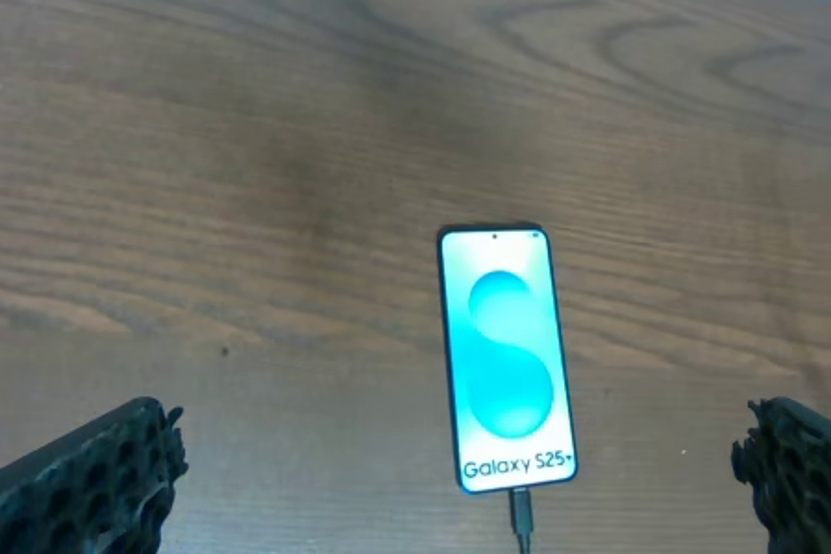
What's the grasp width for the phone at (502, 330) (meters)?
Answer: 0.075 m or so.
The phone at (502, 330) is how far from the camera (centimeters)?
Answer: Its depth is about 37.4 cm.
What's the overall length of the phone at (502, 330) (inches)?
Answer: I'd say 6.2 in.
